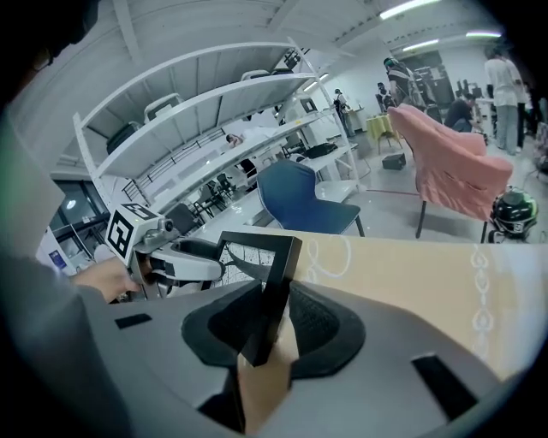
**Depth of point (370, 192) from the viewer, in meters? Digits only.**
1.283

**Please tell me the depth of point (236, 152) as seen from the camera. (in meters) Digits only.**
0.701

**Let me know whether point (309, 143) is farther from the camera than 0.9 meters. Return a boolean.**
true

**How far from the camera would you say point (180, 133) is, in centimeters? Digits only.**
73.0

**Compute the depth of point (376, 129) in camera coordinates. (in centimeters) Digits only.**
155.8

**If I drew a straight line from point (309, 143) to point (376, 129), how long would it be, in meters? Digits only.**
1.312

